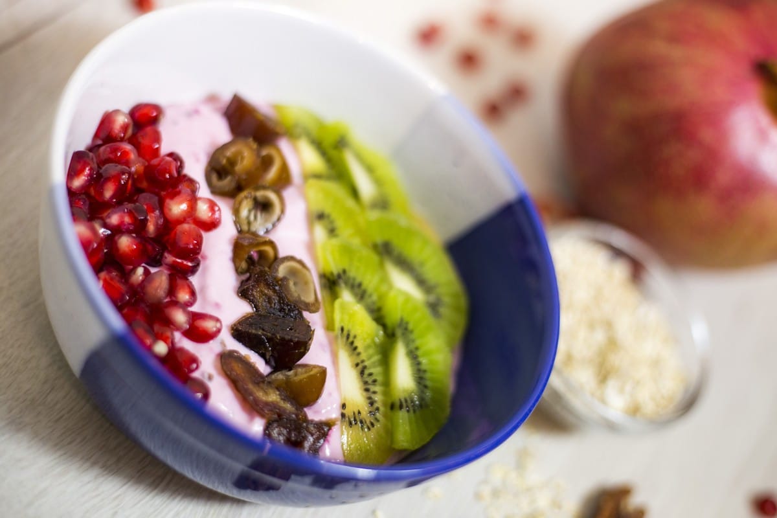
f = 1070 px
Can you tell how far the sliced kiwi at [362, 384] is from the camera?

Its depth is about 27.2 centimetres.

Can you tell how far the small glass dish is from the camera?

Its depth is about 36.9 centimetres.

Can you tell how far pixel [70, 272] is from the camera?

Its depth is about 22.0 centimetres.

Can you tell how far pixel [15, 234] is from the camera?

Its depth is about 27.6 centimetres.

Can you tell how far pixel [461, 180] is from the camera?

Its depth is about 31.1 centimetres.

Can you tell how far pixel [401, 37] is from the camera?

Its depth is about 39.2 centimetres.

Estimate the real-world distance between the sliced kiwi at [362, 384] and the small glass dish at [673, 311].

~14.4 centimetres

